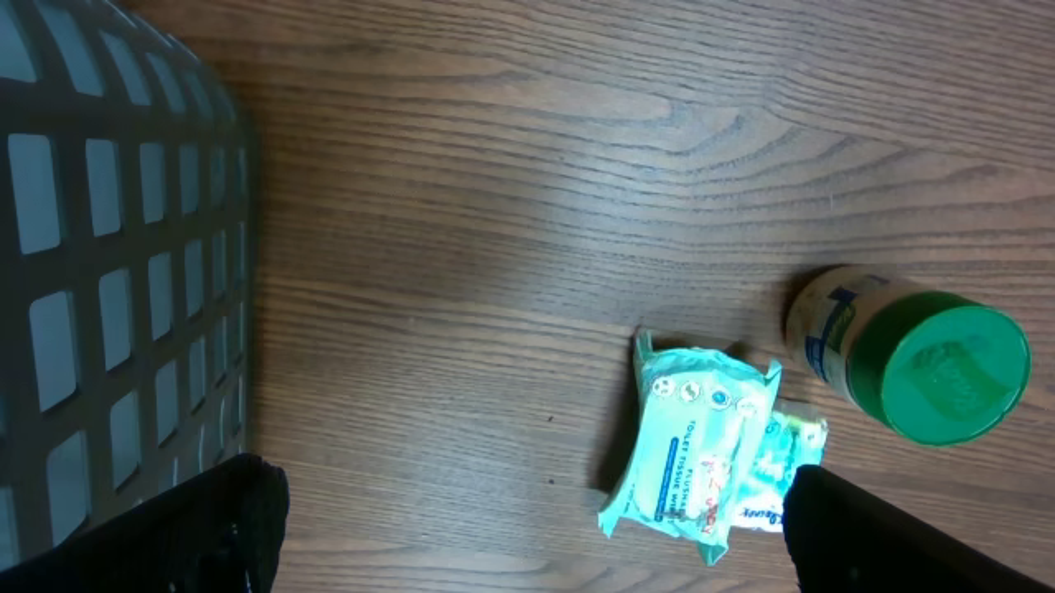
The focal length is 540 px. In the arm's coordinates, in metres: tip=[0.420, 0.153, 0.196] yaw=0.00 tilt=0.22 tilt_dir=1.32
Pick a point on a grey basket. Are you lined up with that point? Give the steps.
Grey basket: at (129, 157)
Going straight down, the gripper lands at: (506, 272)
Error right in the image: about -0.102 m
Error up in the image: about 0.058 m
Image right, in the arm's axes = (cos(yaw), sin(yaw)) = (cos(0.00), sin(0.00)) = (1.000, 0.000)
Image up, in the arm's axes = (-sin(yaw), cos(yaw)) = (0.000, 1.000)
Move = error right * image right + error up * image up = -0.102 * (1.000, 0.000) + 0.058 * (0.000, 1.000) = (-0.102, 0.058) m
Goal = tip + move = (0.420, 0.153) + (-0.102, 0.058) = (0.318, 0.211) m
Length of the move = sqrt((-0.102)^2 + 0.058^2) = 0.117 m
Lined up (within 0.02 m)? 0.117 >= 0.02, so no
